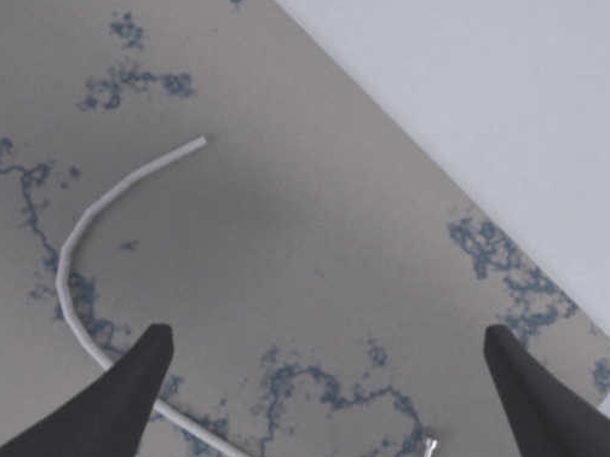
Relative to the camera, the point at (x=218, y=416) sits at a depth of twenty centimetres.
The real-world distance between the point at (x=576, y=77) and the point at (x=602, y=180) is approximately four centimetres.
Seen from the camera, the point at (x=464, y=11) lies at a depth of twenty-one centimetres.
